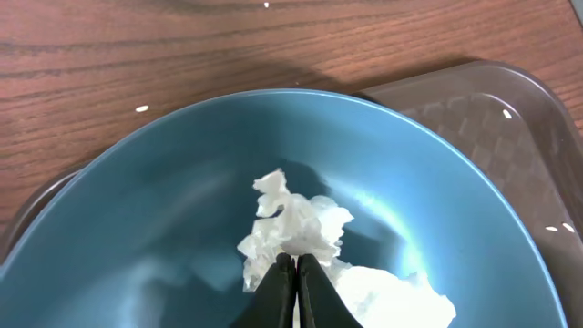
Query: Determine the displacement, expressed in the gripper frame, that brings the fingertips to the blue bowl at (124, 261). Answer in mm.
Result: 73 mm to the left, 22 mm down, 25 mm forward.
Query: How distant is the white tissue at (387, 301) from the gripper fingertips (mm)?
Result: Roughly 49 mm.
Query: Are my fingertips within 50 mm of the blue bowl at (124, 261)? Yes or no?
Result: No.
